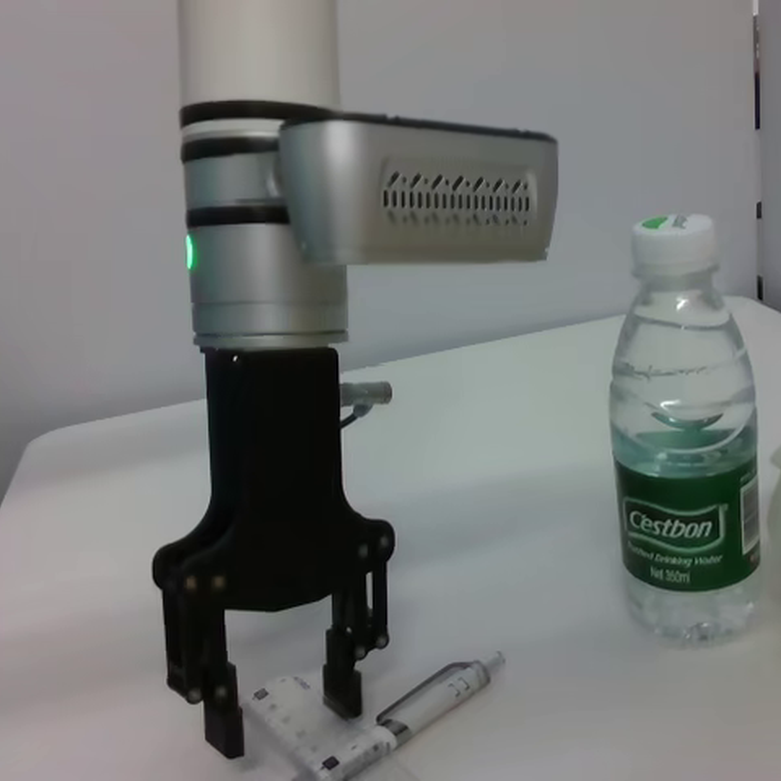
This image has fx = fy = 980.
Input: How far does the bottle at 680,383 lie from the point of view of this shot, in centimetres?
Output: 38.6 centimetres.
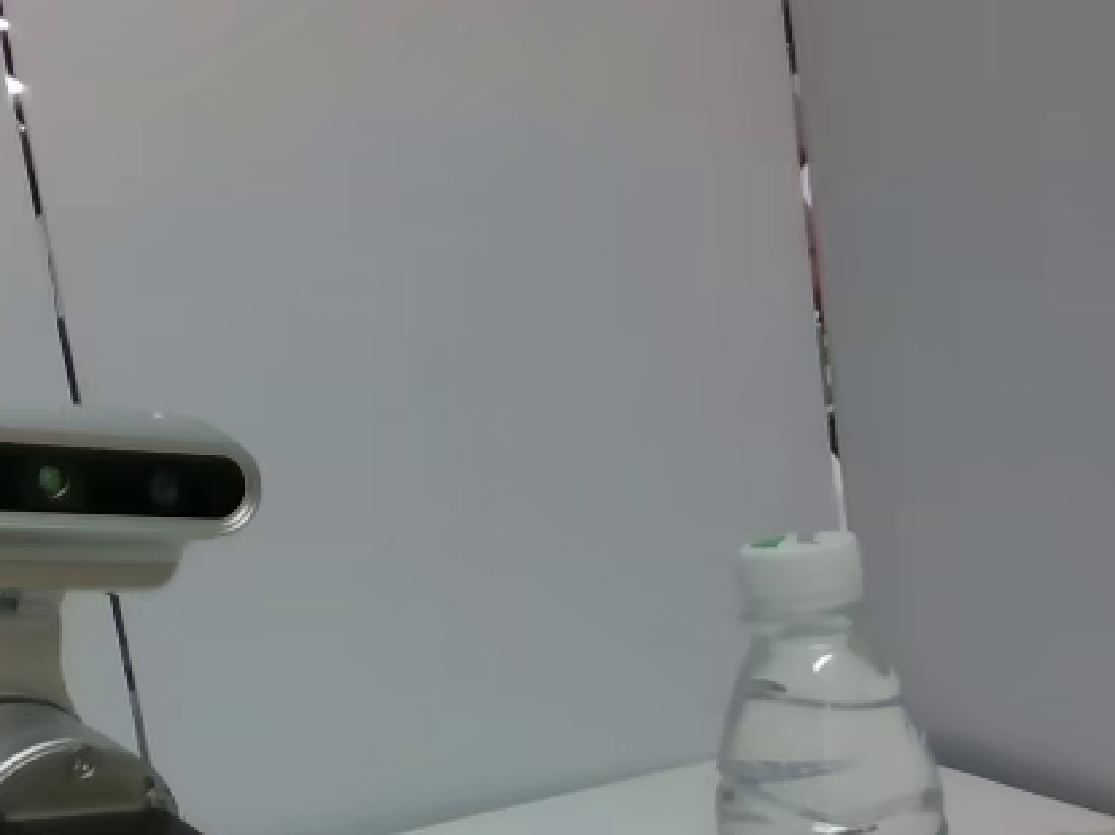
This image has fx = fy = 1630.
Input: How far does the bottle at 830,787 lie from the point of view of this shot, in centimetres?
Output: 42.7 centimetres.
